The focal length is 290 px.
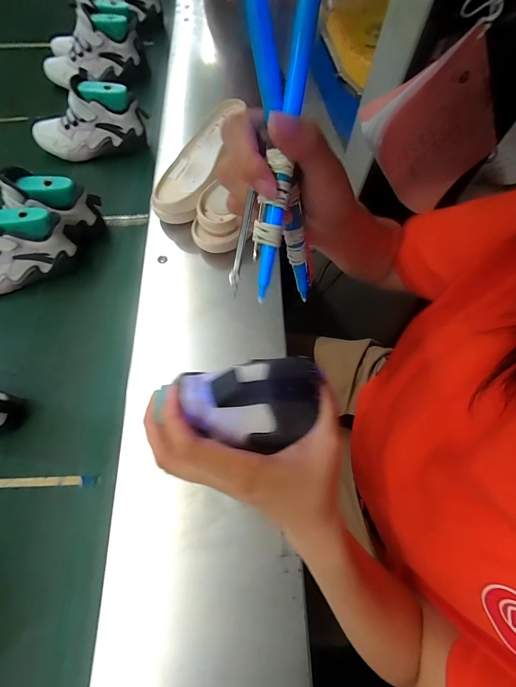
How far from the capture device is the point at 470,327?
0.848 ft

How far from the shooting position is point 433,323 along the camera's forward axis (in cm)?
30.3

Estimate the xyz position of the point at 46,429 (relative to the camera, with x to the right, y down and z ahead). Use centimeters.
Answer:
(-32.4, 13.2, 44.8)

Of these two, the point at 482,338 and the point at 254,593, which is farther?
the point at 254,593

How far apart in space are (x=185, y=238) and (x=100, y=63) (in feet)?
1.63

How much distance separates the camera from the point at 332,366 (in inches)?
20.99

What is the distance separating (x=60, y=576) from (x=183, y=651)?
0.636ft

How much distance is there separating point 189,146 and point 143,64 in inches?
14.05

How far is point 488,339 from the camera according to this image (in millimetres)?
237

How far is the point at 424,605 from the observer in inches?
11.04

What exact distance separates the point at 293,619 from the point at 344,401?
11.67 inches

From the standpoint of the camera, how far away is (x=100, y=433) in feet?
1.55

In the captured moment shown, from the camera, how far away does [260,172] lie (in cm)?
15.5

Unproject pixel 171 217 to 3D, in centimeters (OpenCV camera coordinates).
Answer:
(-14.7, -21.5, 49.9)

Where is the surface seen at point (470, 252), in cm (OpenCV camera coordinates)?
(20.0, -8.6, 27.6)

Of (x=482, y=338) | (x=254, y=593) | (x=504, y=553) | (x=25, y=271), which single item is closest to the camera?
(x=504, y=553)

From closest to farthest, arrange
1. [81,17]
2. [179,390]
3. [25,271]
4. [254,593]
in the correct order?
[179,390], [254,593], [25,271], [81,17]

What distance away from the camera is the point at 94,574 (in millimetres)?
389

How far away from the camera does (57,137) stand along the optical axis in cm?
58.6

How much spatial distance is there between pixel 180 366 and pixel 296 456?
297 mm

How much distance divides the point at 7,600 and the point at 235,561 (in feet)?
0.96

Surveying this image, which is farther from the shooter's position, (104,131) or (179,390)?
(104,131)

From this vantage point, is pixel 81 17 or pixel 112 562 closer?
pixel 112 562
